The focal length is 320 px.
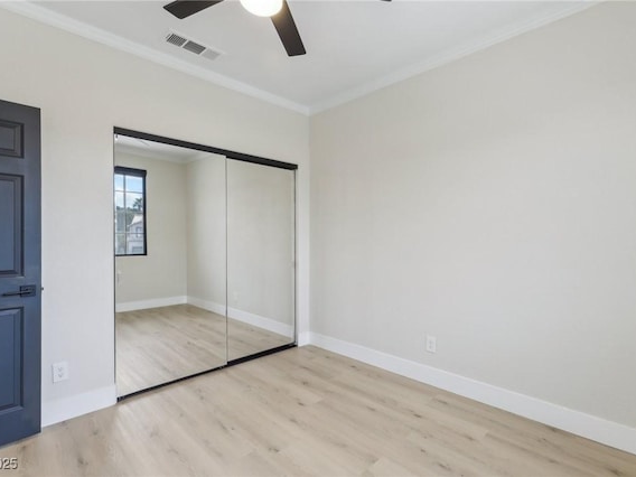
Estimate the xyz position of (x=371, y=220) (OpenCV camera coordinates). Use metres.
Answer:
(0.55, -0.19, 3.35)

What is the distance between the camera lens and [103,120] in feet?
8.05

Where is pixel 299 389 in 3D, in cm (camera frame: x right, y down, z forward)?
(-16, 131, 278)

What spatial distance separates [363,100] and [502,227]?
6.27 feet

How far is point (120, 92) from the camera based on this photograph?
100 inches

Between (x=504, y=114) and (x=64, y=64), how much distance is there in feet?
10.7

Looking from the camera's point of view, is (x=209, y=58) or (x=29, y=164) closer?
(x=29, y=164)

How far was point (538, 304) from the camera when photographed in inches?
91.6

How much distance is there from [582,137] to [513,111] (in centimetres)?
49

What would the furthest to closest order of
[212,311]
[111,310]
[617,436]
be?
[212,311], [111,310], [617,436]

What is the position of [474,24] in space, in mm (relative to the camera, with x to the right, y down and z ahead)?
(1152, -1583, 2393)

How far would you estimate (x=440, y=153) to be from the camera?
2.83m

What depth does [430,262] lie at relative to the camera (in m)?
2.89

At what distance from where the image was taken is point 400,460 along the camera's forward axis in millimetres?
1898

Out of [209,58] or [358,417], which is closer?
[358,417]

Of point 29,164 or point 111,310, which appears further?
point 111,310

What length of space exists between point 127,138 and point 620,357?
12.5 ft

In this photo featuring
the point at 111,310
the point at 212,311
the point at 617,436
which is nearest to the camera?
the point at 617,436

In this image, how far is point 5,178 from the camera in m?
1.99

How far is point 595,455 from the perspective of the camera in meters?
1.96

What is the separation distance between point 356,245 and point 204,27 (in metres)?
2.36

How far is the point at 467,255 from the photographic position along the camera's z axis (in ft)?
8.75

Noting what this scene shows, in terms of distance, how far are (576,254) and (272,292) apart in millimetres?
2837
